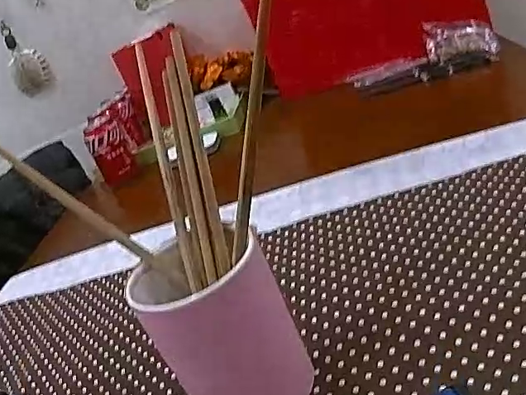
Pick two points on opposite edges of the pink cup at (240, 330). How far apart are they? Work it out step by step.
True size ~ 7.7 cm
Edge pixels: (167, 364), (288, 309)
Size in the image = sqrt((288 - 167)**2 + (364 - 309)**2) = 133 px
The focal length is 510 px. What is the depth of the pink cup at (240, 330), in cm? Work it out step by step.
Depth = focal length * true size / size in the image = 510 * 7.7 / 133 = 29.5 cm
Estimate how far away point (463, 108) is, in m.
0.576
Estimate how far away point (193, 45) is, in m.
1.048
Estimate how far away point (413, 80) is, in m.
0.721
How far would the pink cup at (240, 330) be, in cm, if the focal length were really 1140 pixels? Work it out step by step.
Depth = focal length * true size / size in the image = 1140 * 7.7 / 133 = 66.0 cm
